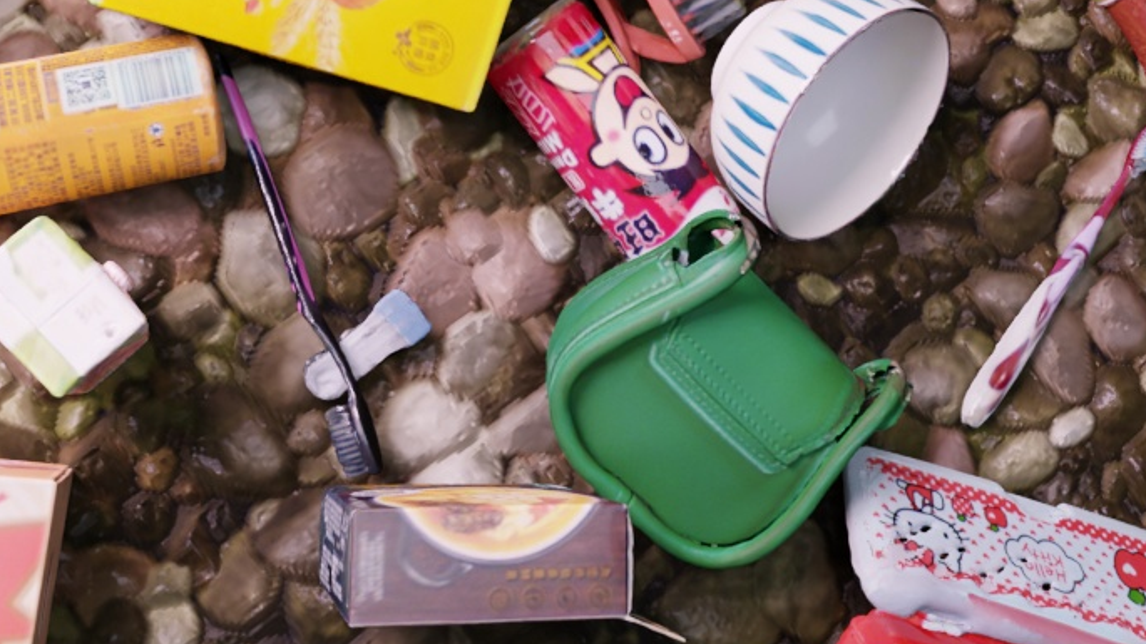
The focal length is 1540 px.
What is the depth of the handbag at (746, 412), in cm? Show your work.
Edges: (579, 290), (816, 510)
True size ≈ 13.2 cm
Size in the image = √((816 - 579)² + (510 - 290)²) = 323 px
Distance from the camera = focal length · true size / size in the image = 1540 · 13.2 / 323 = 62.9 cm
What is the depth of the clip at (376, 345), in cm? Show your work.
Edges: (307, 389), (418, 305)
True size ≈ 5.8 cm
Size in the image = √((418 - 307)² + (389 - 305)²) = 139 px
Distance from the camera = focal length · true size / size in the image = 1540 · 5.8 / 139 = 64.3 cm
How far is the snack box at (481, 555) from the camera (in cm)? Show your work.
Edges: (325, 495), (684, 639)
True size ≈ 15.2 cm
Size in the image = √((684 - 325)² + (639 - 495)²) = 387 px
Distance from the camera = focal length · true size / size in the image = 1540 · 15.2 / 387 = 60.5 cm
